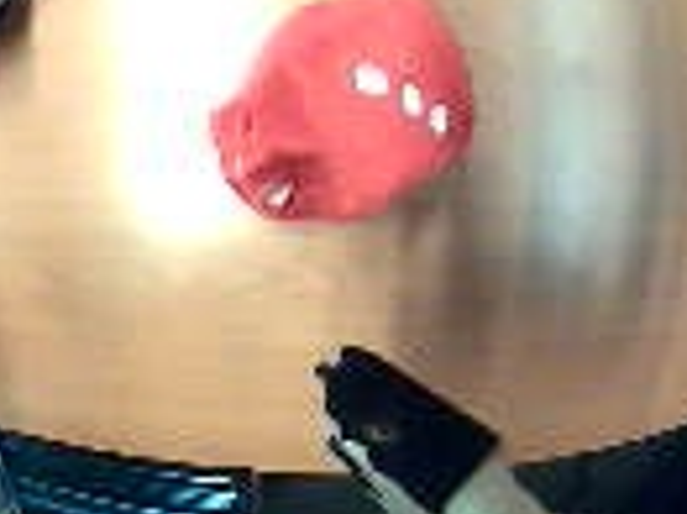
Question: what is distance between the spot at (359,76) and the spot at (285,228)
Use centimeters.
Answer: approx. 9.9 cm

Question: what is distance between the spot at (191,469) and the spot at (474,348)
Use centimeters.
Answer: approx. 23.0 cm

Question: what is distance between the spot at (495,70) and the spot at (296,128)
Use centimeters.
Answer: approx. 13.6 cm

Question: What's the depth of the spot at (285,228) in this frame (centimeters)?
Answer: approx. 20.2 cm

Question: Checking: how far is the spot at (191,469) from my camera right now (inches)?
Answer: approx. 10.9 in

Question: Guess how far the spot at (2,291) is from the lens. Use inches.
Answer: approx. 7.7 in

